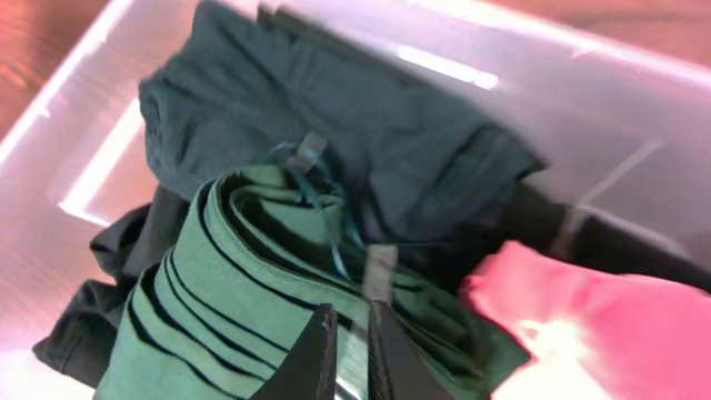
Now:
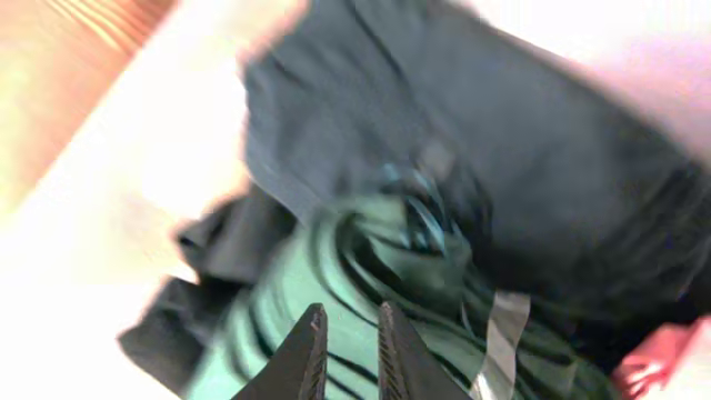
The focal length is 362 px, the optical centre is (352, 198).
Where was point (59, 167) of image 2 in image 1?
out of view
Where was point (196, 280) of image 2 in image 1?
[114, 282]
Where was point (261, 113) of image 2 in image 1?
[158, 122]
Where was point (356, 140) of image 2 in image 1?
[241, 139]
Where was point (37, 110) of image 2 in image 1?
out of view
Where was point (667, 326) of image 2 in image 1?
[493, 255]
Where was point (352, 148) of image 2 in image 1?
[239, 145]
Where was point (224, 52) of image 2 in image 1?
[133, 81]
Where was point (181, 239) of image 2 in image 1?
[94, 246]
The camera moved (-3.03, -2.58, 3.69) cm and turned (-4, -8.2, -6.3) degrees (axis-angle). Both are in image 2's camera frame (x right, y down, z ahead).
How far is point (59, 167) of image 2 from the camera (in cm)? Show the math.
Match in image 1: out of view, so can't triangulate
Depth by eye: about 33.8 cm
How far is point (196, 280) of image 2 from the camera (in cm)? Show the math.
Match in image 1: (114, 282)
Lens distortion: small
Corrected for the turn = (114, 282) rotated by (4, 8.2, 6.3) degrees = (179, 229)
Shift in y = 229 - 280 = -51 px
Pixels from centre = 229 - 198 = 31 px
Depth = (focal length * move down - pixels from centre * move ahead) / shift = (362 * (-2.58) - 31 * 3.69) / (-51) = (-933.96 - 114.39) / (-51) = -1048.35 / (-51) = 20.6 cm
